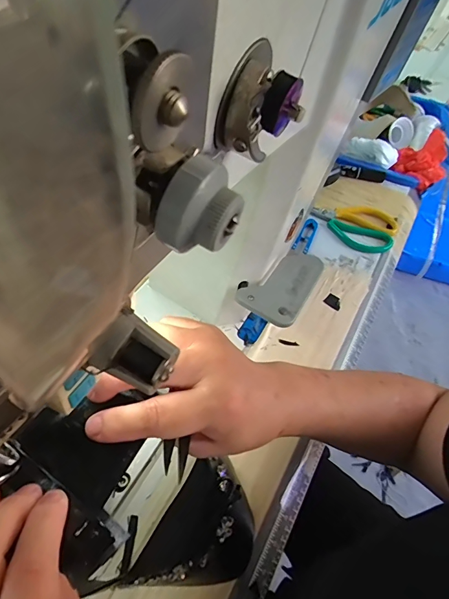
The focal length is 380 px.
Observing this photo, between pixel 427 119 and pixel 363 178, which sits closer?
pixel 363 178

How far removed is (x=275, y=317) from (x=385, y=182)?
0.462 meters

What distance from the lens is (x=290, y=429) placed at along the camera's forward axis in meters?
0.264

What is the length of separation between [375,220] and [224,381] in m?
0.531

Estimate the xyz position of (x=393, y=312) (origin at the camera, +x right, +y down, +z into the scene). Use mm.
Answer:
(670, 53, 1518)

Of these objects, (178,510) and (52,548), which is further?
(178,510)

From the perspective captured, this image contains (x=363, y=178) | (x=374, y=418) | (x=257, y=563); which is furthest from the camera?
(x=363, y=178)

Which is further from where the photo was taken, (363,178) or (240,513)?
(363,178)

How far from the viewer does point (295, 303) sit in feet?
1.385

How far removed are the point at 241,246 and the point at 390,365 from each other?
1.228 metres

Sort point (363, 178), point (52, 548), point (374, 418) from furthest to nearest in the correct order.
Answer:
point (363, 178) > point (374, 418) > point (52, 548)

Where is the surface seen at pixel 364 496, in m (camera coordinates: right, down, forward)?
(0.216, 0.304, 0.592)

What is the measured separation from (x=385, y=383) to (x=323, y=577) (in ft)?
1.350

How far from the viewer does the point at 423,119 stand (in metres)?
0.843

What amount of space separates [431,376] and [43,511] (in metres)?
1.505

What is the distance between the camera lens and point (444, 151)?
762 mm

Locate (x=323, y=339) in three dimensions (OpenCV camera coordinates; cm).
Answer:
(13.1, 5.3, 50.7)

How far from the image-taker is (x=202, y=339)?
0.766 ft

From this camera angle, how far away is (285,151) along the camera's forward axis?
28.9cm

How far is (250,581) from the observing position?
34.8 centimetres

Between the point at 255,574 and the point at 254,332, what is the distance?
25.8 cm

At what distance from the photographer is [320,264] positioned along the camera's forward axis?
454mm

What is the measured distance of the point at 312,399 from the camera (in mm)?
275
